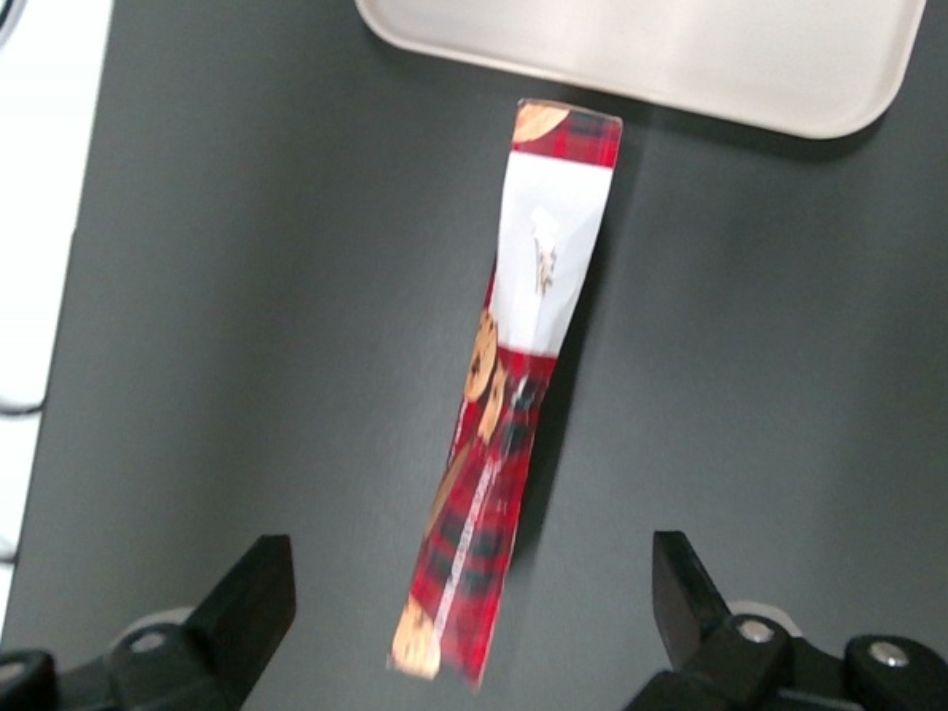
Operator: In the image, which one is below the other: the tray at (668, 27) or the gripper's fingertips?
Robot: In the image, the gripper's fingertips are below the tray at (668, 27).
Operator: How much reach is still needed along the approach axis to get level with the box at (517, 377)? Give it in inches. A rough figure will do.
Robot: 3 inches.
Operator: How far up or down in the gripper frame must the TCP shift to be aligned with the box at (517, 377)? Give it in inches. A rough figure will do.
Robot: 1 inch up.
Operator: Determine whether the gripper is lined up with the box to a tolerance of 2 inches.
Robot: Yes.
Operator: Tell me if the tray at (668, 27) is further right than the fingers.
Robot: Yes.
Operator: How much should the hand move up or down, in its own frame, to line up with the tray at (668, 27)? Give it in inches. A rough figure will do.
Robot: 7 inches up.
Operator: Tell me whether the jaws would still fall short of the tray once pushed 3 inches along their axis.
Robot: Yes.
